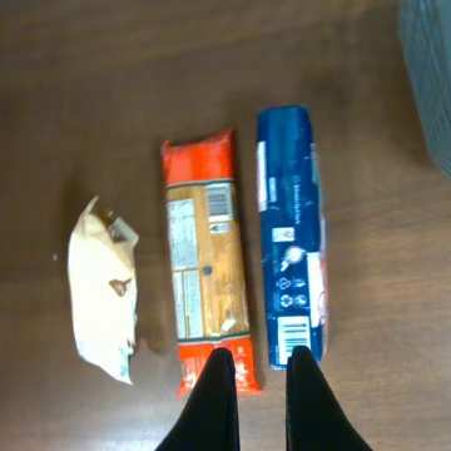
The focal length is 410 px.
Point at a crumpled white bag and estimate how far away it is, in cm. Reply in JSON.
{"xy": [103, 291], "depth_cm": 46.1}
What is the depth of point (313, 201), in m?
0.42
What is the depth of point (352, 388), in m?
0.46
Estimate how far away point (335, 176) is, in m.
0.49
